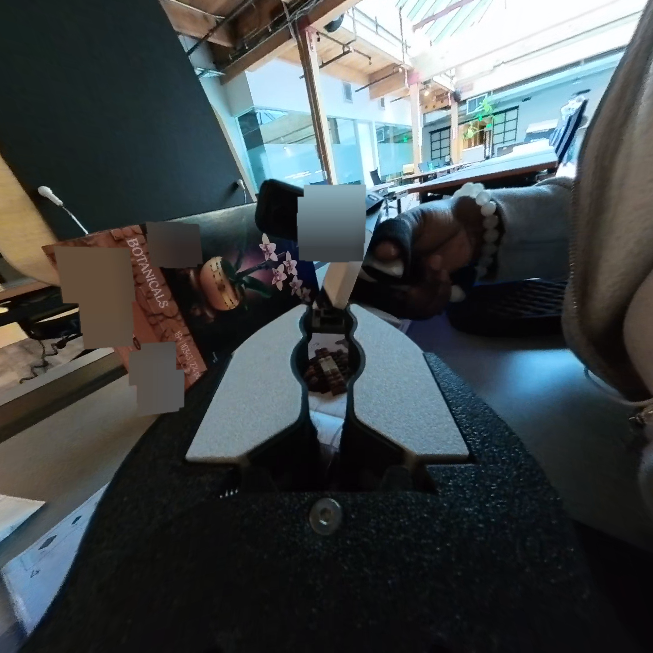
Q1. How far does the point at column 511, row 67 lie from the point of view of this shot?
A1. Roughly 472 cm

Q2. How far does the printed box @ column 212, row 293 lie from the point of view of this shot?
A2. Roughly 31 cm

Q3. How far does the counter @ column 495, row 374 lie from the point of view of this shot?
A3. Roughly 26 cm

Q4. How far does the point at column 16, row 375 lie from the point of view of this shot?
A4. Roughly 234 cm

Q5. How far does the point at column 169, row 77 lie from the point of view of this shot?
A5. Roughly 41 cm

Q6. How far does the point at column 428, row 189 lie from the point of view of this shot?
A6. Roughly 171 cm

